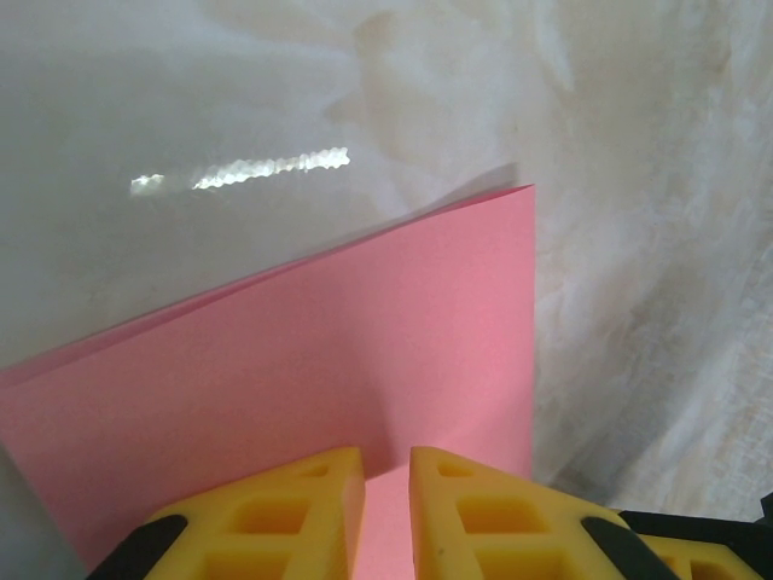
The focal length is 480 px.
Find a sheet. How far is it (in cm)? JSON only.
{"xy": [338, 338], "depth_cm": 8.2}
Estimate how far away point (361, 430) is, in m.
0.091
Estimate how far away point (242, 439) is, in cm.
7.5
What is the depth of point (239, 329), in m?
0.070
